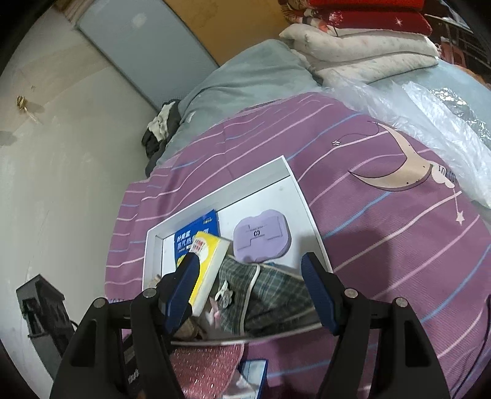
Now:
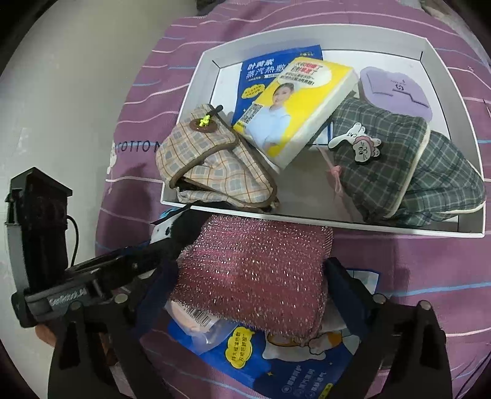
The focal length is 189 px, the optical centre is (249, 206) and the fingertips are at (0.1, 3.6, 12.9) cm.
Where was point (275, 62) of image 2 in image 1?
[191, 233]
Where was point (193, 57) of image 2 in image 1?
[143, 232]
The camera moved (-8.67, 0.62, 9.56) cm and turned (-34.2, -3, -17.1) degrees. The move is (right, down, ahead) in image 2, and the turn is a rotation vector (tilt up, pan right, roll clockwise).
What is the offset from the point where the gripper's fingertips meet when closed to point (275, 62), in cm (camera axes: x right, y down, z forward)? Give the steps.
Same point in image 1: (191, 233)
Lens distortion: too large to triangulate
Estimated depth: about 15.5 cm
Right of the camera: about 2.7 cm
Down from the camera: about -15.1 cm
From the fingertips = (right, down, depth) - fingertips = (2.7, -15.1, 15.5) - (0.1, 3.6, 12.9) = (2.6, -18.7, 2.6) cm
Between the fingers? no
